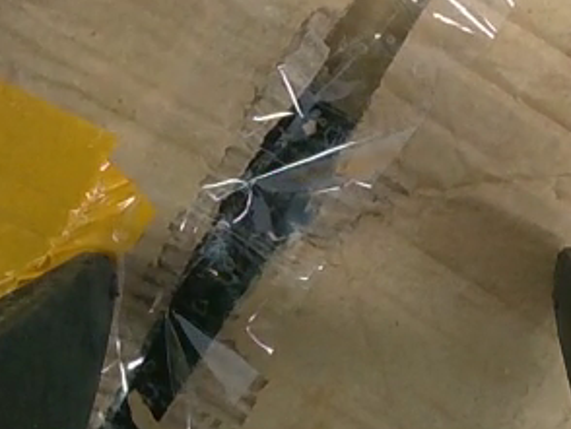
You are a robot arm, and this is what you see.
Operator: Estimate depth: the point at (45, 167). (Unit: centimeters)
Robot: 14 cm.
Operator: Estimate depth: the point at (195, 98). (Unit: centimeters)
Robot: 14 cm.
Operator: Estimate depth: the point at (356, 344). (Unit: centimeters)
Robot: 15 cm.
